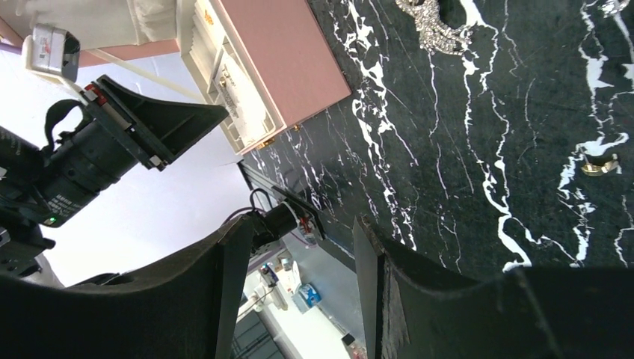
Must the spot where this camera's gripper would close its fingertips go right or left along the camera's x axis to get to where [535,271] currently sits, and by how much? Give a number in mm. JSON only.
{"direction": "right", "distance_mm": 31}

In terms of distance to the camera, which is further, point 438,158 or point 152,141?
point 152,141

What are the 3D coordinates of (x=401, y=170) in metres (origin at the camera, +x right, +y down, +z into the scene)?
(0.082, -0.012, 0.317)

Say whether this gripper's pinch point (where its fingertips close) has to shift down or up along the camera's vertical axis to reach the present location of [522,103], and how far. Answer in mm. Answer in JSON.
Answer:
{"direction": "up", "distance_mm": 64}

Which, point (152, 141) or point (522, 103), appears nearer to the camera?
point (522, 103)

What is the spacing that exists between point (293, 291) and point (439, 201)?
0.91m

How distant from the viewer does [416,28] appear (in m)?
0.22

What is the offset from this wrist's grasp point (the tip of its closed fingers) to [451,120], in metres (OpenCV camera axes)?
(0.105, -0.063, 0.086)

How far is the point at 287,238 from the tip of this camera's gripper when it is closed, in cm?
81.7

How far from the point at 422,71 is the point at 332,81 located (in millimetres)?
99

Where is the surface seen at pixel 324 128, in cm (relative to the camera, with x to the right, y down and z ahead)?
(0.9, -6.8, 40.4)

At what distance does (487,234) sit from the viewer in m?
0.27

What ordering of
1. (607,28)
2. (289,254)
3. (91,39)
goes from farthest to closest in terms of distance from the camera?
(289,254), (91,39), (607,28)

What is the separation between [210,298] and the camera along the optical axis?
89 millimetres

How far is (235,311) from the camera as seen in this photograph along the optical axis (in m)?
0.12

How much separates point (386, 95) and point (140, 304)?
0.859 feet

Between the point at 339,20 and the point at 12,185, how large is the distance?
30.9 centimetres

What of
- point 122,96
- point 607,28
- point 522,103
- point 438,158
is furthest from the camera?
point 122,96

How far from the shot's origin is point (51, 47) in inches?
11.20

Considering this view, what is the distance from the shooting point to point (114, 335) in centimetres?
5.2

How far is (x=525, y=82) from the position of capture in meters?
0.18

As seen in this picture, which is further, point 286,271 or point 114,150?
point 286,271

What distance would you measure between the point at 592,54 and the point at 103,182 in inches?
15.04

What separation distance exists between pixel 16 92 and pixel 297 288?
0.85 metres

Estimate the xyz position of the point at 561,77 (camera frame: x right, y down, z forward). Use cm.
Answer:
(12.4, -5.4, 16.4)

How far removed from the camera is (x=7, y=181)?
0.861ft

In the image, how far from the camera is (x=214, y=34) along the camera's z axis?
0.35 meters
